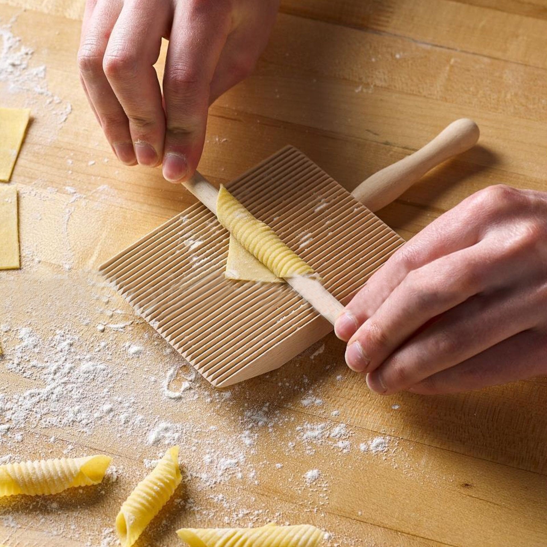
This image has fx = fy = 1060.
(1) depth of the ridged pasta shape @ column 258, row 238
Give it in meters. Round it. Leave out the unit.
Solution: 0.43
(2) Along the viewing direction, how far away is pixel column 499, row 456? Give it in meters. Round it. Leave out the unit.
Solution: 0.41
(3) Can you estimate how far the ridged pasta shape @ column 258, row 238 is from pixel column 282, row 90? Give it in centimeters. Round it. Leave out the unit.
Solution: 11
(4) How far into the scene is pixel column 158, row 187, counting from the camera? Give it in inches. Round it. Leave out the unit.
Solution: 19
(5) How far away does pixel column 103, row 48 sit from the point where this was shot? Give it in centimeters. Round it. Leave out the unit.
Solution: 43
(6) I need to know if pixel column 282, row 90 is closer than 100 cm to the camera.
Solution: yes
